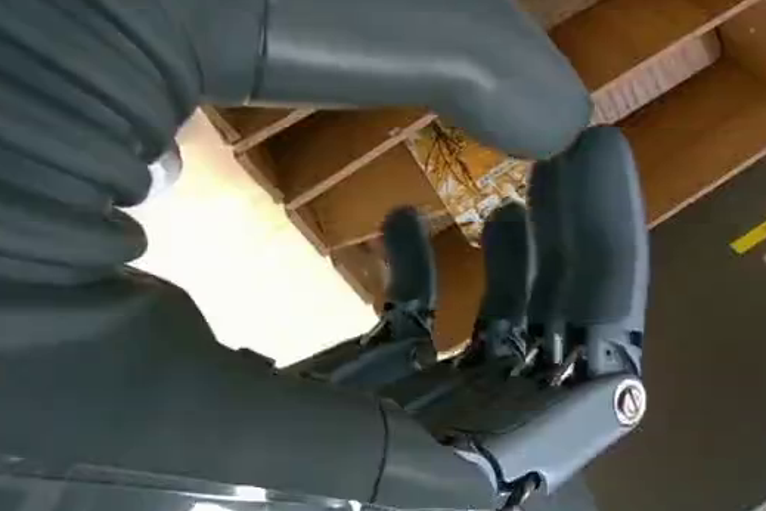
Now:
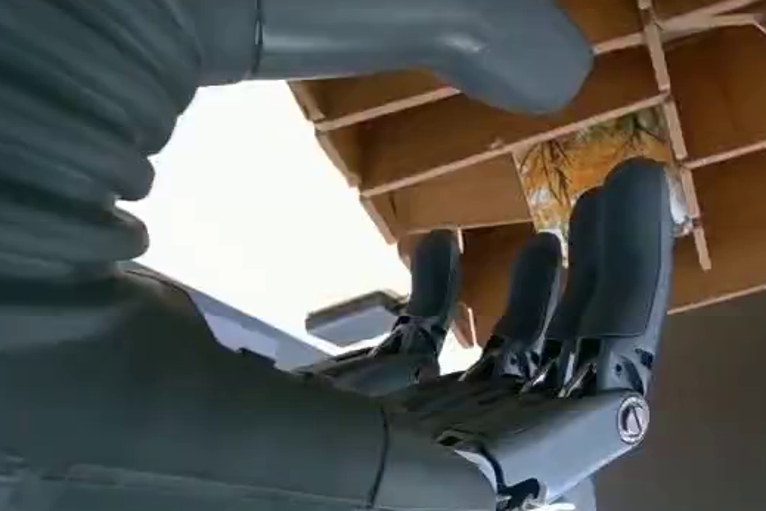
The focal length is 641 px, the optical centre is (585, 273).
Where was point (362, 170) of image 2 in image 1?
[282, 185]
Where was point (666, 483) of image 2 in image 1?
[653, 455]
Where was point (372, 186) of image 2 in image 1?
[295, 198]
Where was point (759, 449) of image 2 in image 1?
[728, 394]
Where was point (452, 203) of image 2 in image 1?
[367, 204]
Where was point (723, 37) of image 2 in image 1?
[564, 31]
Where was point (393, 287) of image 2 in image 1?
hidden
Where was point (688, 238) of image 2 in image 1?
hidden
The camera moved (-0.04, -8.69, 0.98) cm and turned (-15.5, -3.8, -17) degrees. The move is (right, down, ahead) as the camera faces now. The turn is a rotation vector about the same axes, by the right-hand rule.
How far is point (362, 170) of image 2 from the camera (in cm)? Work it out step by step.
Same point in image 1: (282, 185)
Lens distortion: small
Without the rotation = (282, 185) rotated by (15.5, 3.8, 17) degrees = (374, -83)
Disparity in y = -83 − 170 = -253 px
Pixels from centre = -83 − 273 = -356 px
Depth = (focal length × move down − pixels from centre × move ahead) / disparity = (641 × (-8.69) − (-356) × 0.98) / (-253) = (-5570.29 − (-348.88)) / (-253) = -5221.41 / (-253) = 20.6 cm
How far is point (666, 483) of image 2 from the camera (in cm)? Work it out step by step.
Same point in image 1: (653, 455)
Lens distortion: small
Without the rotation = (653, 455) rotated by (15.5, 3.8, 17) degrees = (663, 297)
Disparity in y = 297 − 483 = -186 px
Pixels from centre = 297 − 273 = 24 px
Depth = (focal length × move down − pixels from centre × move ahead) / disparity = (641 × (-8.69) − 24 × 0.98) / (-186) = (-5570.29 − 23.52) / (-186) = -5593.81 / (-186) = 30.1 cm
